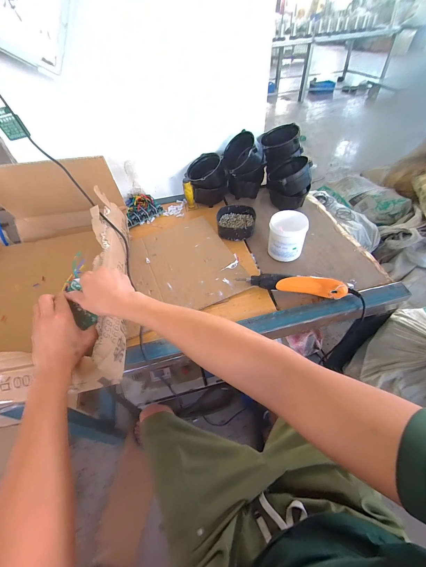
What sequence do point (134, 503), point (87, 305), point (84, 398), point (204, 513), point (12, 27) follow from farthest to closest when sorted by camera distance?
1. point (84, 398)
2. point (134, 503)
3. point (12, 27)
4. point (204, 513)
5. point (87, 305)

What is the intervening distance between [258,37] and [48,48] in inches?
21.29

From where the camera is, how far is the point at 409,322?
61.0 centimetres

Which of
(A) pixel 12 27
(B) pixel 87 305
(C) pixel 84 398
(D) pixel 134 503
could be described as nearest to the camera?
(B) pixel 87 305

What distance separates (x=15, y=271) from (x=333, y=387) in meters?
0.794

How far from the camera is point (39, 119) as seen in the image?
66.4 centimetres

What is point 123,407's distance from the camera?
3.455 ft

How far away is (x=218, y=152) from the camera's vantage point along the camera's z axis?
83.4cm

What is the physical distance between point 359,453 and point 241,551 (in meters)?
0.373

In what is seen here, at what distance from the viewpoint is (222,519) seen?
0.430 metres

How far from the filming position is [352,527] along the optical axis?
395mm

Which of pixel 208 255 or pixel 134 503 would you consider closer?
pixel 208 255

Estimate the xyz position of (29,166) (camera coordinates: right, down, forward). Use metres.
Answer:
(-0.512, -0.327, 0.656)

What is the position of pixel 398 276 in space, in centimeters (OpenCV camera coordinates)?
(112.1, -4.3, 141.7)

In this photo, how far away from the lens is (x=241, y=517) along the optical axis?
436mm

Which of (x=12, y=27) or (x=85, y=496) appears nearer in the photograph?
(x=12, y=27)

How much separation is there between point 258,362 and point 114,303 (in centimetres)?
23.8

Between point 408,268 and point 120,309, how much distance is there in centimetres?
160.5

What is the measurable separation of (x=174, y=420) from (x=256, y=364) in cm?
44.8

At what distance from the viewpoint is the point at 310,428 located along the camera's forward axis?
0.231 metres

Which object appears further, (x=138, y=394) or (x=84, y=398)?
(x=84, y=398)

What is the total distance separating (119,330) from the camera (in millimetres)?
480

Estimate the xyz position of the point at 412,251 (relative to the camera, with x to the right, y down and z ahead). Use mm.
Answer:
(1157, -187, 1363)
